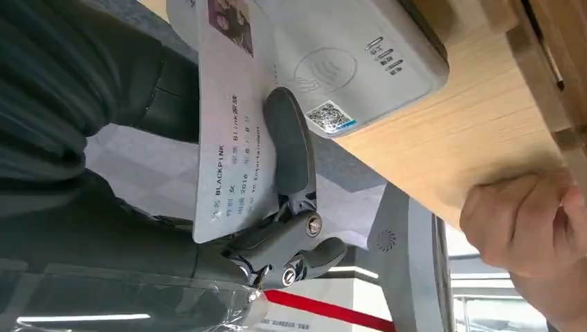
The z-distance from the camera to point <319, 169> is 1.7 m.
